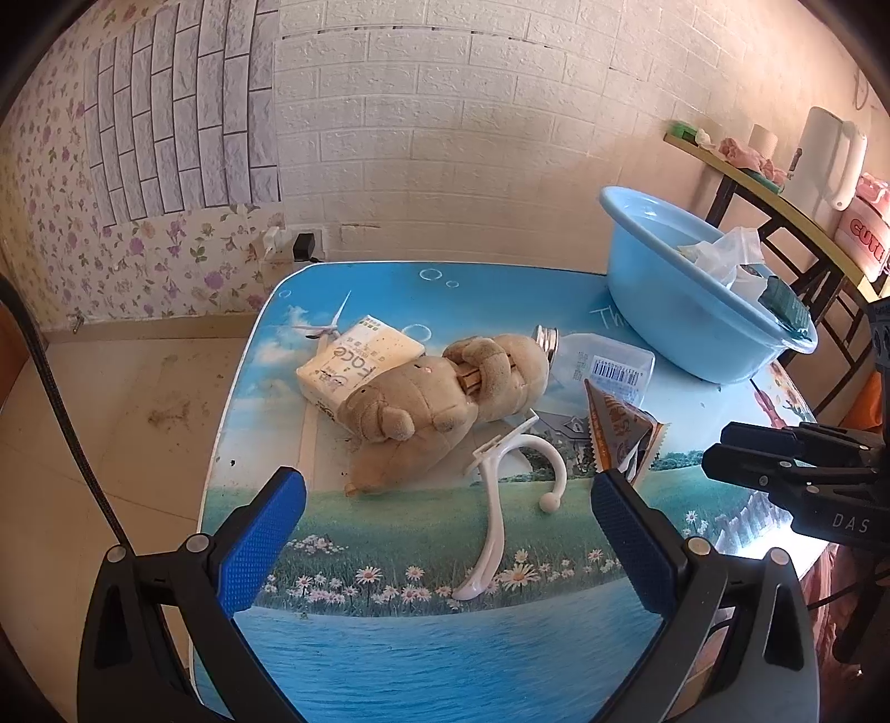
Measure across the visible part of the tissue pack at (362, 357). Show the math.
True size ≈ 6.6 cm
Opposite edges: (310, 401), (397, 330)
Size in pixels = √((397 − 310)² + (401 − 330)²) = 112 px
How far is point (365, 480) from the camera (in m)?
0.143
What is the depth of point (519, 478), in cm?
16.9
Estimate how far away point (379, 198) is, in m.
0.688
